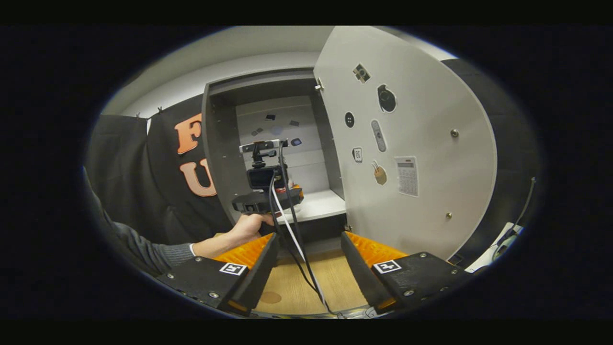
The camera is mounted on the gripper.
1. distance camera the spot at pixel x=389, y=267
5.4 centimeters or so.
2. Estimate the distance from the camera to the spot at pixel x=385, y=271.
Close to 5.1 centimeters.
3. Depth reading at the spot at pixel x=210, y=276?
It's about 4.6 centimeters away.
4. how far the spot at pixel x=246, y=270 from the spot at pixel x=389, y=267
That's roughly 7.3 centimeters.
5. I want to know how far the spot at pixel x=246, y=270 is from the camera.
The depth is 6.2 centimeters.
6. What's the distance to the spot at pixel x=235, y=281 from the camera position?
Approximately 4.7 centimeters.
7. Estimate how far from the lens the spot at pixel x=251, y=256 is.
The depth is 8.5 centimeters.
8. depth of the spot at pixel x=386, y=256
Approximately 7.6 centimeters.
